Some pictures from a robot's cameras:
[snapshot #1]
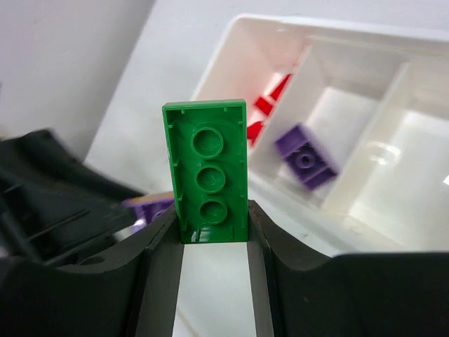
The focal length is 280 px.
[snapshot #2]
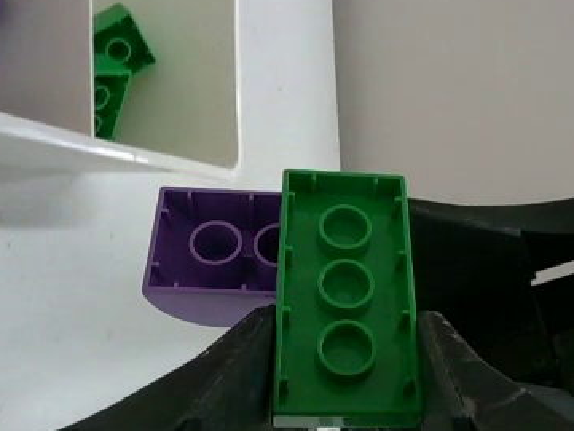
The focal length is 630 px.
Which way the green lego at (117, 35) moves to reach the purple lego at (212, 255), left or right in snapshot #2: right.
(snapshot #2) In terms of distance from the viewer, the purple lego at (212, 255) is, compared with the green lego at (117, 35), closer.
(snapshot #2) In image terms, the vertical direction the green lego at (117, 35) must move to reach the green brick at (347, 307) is down.
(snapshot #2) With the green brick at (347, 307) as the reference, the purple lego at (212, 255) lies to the left in the picture.
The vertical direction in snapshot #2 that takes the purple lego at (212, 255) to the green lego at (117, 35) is up.
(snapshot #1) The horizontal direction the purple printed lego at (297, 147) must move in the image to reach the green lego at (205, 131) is left.
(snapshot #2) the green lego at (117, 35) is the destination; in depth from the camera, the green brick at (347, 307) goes farther
